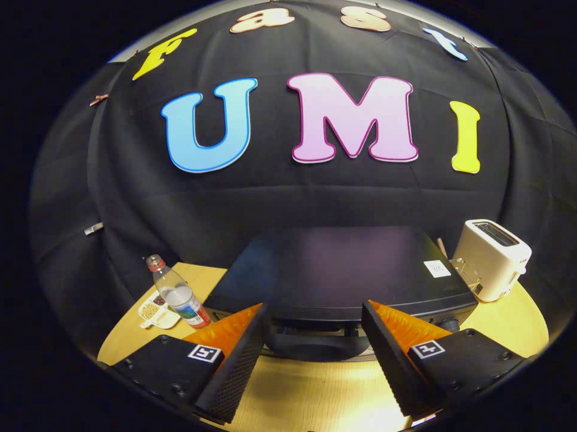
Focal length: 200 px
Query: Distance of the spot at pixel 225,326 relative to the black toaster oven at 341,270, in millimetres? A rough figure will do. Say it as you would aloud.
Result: one hundred sixty-six millimetres
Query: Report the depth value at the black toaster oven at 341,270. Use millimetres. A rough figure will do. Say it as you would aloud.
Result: two hundred twenty-eight millimetres
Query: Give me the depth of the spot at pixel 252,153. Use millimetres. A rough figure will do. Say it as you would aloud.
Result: four hundred ninety-nine millimetres
